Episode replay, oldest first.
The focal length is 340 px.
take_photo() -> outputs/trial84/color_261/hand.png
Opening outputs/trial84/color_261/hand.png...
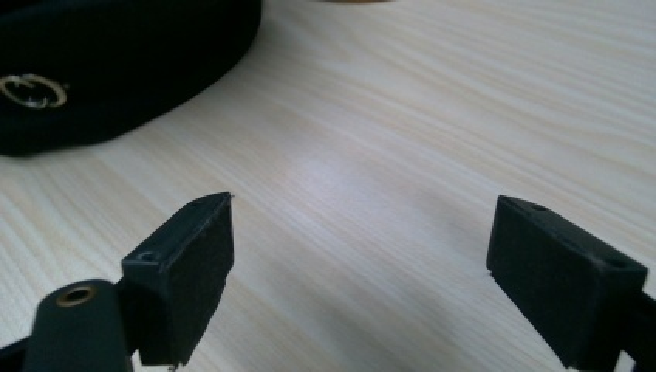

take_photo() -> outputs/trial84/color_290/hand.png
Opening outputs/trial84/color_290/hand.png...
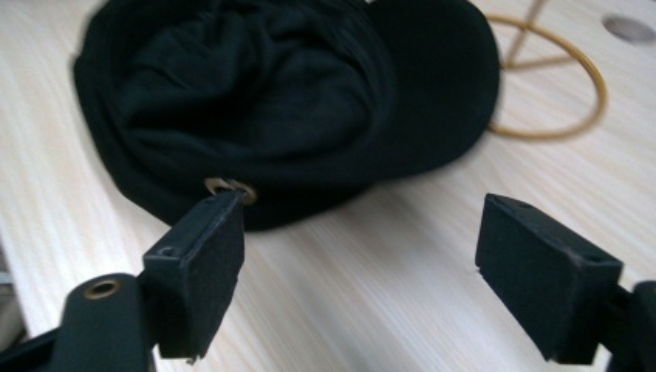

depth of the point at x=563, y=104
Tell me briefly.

10.2 inches from the camera.

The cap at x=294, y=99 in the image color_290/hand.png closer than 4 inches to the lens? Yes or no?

no

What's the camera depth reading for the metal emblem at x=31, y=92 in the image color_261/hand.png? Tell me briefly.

That's 6.0 inches.

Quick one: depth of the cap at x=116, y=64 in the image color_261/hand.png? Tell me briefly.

6.3 inches or so.

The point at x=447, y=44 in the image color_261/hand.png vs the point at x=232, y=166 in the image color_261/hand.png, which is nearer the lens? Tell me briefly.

The point at x=232, y=166 in the image color_261/hand.png is closer to the camera.

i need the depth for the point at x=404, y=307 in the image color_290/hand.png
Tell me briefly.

I'd estimate 6.7 inches.

